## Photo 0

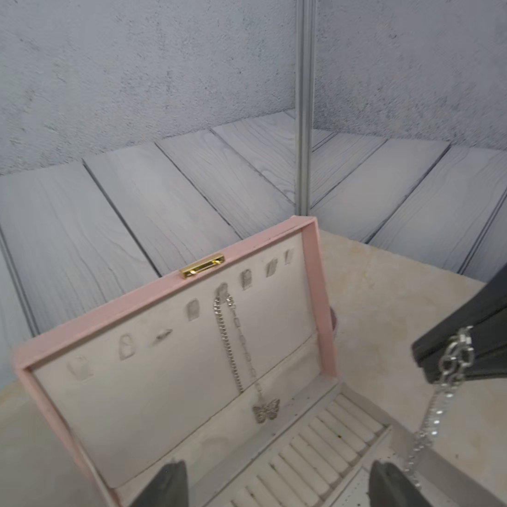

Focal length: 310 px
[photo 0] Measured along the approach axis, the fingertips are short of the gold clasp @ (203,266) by 5.5 inches.
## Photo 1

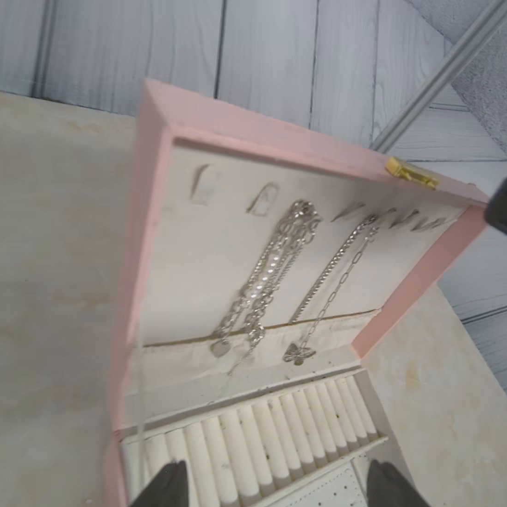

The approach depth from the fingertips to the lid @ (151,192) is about 1.1 inches.
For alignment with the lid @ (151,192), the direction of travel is left.
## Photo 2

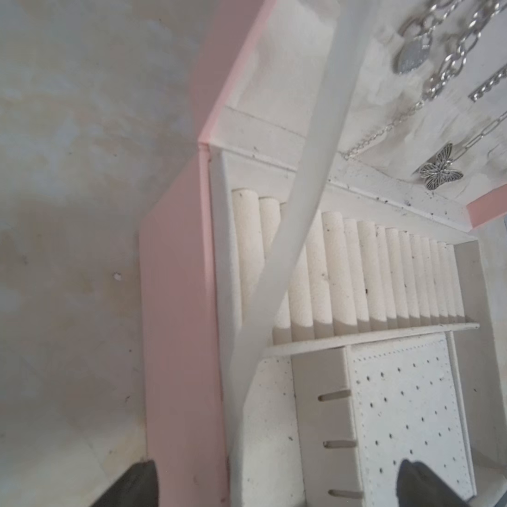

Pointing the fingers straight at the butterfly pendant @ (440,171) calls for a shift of 4.0 inches right and 2.5 inches up.
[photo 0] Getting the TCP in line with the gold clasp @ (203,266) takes 1.7 inches left and 0.1 inches up.
